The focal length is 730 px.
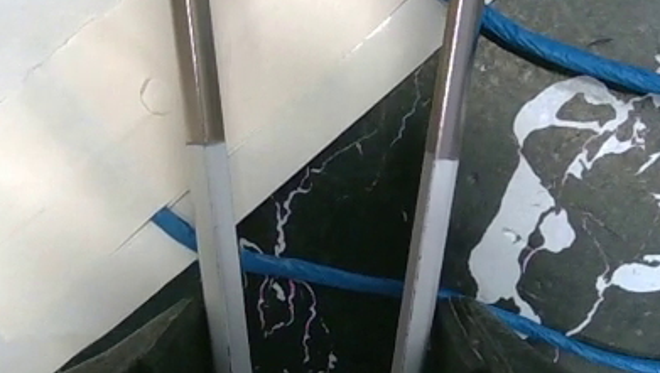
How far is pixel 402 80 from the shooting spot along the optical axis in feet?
0.488

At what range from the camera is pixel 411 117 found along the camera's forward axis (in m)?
0.149

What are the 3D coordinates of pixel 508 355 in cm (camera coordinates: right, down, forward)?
(2.6, 2.5, 10.5)

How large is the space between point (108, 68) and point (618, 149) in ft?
0.345

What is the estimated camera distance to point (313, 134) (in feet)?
0.498

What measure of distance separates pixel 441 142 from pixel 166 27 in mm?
61

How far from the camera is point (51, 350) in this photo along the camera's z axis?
0.162m

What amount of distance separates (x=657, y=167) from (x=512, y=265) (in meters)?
0.035

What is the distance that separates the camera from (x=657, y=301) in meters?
0.144

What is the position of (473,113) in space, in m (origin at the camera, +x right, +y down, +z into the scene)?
(0.029, -0.015, 0.147)

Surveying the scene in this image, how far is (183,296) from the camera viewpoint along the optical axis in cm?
15.7

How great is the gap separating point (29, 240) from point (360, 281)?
0.236 feet

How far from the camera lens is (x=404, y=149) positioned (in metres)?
0.150

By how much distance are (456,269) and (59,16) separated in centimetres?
9.7

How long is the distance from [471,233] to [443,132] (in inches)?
0.86

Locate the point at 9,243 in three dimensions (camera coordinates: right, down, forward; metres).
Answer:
(-0.069, 0.013, 0.160)

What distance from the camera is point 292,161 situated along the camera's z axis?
15.3 cm

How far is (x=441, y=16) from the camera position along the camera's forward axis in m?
0.146
